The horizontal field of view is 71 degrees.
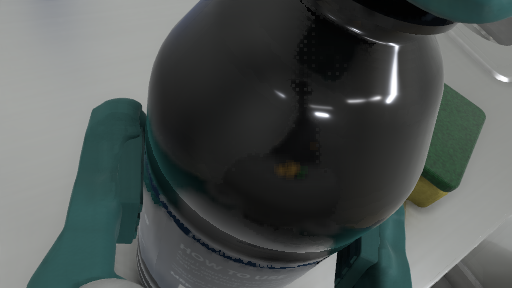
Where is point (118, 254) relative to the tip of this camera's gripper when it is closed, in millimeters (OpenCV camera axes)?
(-64, 47, 51)

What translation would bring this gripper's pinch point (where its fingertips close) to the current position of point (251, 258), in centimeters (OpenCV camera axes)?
(0.1, 1.9, -4.4)

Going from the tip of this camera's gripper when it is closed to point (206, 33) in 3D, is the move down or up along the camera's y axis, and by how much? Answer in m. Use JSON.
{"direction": "up", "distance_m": 0.025}

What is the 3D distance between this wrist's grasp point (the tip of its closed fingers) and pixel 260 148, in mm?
65

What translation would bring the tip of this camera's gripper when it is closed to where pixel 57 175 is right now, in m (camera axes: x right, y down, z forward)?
(-0.101, 0.010, 0.063)

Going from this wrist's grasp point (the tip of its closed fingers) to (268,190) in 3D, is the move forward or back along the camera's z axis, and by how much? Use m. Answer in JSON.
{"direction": "back", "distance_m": 0.062}

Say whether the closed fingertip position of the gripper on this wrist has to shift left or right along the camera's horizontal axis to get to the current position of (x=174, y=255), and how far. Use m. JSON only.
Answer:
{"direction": "left", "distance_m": 0.021}

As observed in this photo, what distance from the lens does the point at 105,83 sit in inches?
8.93

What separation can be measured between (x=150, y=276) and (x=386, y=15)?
0.123 meters

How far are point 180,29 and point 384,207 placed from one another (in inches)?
2.05

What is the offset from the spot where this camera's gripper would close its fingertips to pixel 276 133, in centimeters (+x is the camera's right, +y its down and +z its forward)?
(0.5, -0.7, -6.7)

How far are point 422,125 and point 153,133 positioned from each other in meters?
0.050

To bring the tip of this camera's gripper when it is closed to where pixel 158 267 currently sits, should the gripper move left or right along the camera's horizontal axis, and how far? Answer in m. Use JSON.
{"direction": "left", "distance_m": 0.030}

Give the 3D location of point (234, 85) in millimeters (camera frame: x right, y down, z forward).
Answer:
(-3, -9, 57)

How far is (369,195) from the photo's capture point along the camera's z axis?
2.51 inches

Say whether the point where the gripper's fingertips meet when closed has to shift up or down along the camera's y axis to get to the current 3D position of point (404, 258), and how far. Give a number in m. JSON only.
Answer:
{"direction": "down", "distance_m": 0.025}

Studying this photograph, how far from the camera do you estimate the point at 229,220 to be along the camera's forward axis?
0.067 meters

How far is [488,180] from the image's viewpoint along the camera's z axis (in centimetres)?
28.0

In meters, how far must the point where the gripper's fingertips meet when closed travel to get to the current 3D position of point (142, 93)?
0.135

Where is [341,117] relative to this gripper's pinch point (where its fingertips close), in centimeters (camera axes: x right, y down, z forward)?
(1.5, -1.0, -6.9)
